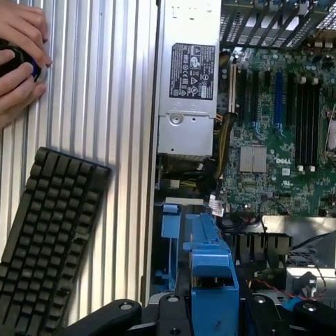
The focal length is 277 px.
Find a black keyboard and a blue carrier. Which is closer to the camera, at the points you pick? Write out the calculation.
Black keyboard: pixel (41, 237), depth: about 43.6 cm
Blue carrier: pixel (209, 274), depth: about 11.2 cm
Depths: 11.2 < 43.6
Answer: blue carrier
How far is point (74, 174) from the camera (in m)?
0.440
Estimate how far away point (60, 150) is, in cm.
47.1
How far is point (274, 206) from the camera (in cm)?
47.2
